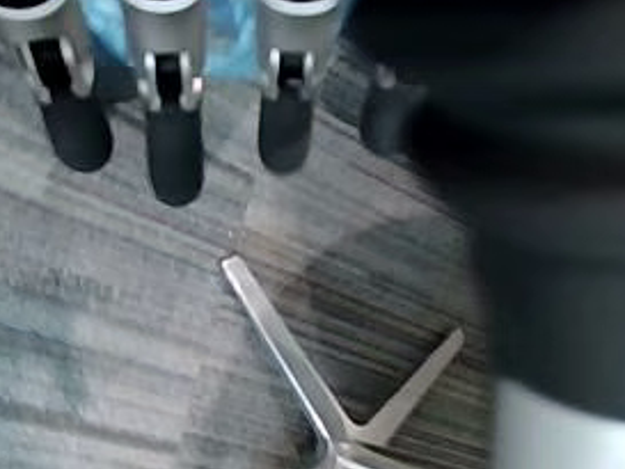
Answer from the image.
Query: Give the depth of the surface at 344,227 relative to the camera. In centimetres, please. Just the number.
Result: 73.7
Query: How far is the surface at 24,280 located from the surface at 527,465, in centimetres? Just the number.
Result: 55.1
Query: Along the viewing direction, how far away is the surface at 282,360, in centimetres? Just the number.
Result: 63.9
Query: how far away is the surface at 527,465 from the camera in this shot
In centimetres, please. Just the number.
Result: 6.0
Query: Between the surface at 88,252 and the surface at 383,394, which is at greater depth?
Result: surface at 383,394
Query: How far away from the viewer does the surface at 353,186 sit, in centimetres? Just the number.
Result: 74.7
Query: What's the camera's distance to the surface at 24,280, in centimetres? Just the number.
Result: 54.8
